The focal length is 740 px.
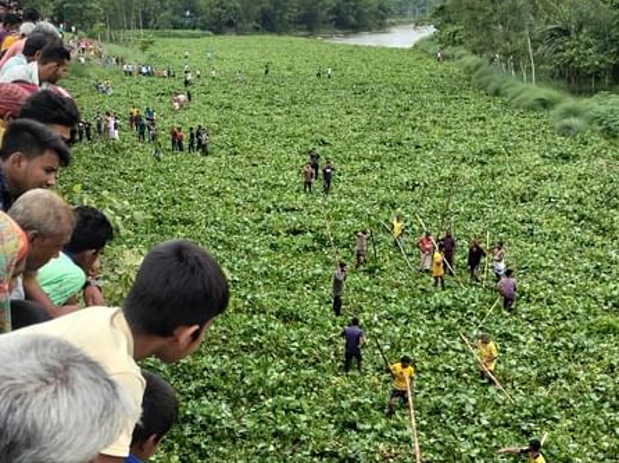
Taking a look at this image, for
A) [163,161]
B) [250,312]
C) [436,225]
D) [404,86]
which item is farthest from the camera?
[404,86]

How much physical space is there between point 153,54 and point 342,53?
1540cm

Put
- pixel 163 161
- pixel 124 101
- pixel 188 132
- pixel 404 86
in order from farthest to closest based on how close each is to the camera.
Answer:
pixel 404 86
pixel 124 101
pixel 188 132
pixel 163 161

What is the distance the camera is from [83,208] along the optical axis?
507cm

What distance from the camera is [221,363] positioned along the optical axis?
872cm

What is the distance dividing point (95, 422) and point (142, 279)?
121 cm

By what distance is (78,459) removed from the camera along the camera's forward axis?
1570 mm

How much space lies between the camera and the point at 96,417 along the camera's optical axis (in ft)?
5.25

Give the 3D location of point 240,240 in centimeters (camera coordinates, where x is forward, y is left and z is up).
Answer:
(1412, 132, -18)

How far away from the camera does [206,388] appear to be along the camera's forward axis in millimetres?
8138

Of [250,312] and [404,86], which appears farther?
[404,86]

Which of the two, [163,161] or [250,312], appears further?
[163,161]

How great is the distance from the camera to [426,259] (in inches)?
521

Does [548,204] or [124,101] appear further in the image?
[124,101]

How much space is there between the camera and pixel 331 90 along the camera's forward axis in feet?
122

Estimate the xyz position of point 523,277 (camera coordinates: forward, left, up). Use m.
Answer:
(13.30, -3.77, -0.83)

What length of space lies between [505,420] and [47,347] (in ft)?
24.7

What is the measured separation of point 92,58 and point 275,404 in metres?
38.8

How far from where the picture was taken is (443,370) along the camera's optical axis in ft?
31.5

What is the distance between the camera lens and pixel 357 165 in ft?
70.3

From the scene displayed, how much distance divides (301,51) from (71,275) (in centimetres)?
5780

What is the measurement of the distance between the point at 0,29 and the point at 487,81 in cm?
3048

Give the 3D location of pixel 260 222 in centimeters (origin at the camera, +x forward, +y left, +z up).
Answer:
(1550, 104, 18)
